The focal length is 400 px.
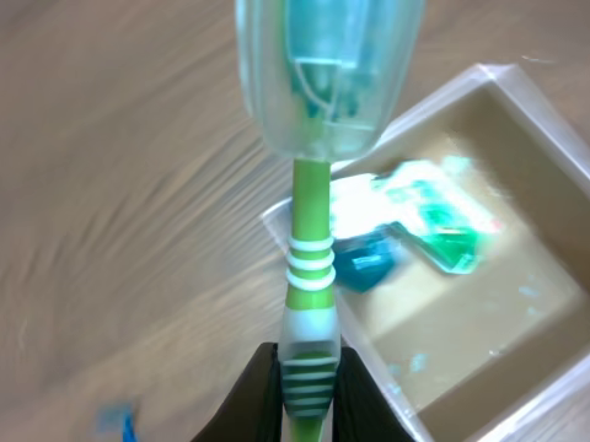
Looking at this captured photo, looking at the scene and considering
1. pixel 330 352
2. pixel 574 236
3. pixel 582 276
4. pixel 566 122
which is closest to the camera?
pixel 330 352

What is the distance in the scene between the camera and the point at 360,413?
62 mm

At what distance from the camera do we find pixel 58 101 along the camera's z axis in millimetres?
411

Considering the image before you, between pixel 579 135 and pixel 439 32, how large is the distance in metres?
0.16

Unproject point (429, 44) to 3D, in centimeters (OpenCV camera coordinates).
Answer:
(13.2, -17.3, 38.6)

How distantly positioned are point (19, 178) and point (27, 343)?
0.523 ft

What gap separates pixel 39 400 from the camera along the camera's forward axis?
0.35 meters

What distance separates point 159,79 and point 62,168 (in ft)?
0.43

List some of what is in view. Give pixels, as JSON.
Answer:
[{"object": "green-and-white capped toothbrush", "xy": [311, 210]}]

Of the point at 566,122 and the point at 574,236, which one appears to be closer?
the point at 574,236

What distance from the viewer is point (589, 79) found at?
36.4 cm

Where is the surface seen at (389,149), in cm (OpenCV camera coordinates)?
(6.9, -5.3, 29.2)

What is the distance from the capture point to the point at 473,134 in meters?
0.34

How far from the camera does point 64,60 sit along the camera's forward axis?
1.380 feet

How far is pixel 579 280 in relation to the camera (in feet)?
1.05

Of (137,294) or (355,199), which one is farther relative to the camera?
(137,294)

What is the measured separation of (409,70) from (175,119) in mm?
234

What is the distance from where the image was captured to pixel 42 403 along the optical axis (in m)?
0.35
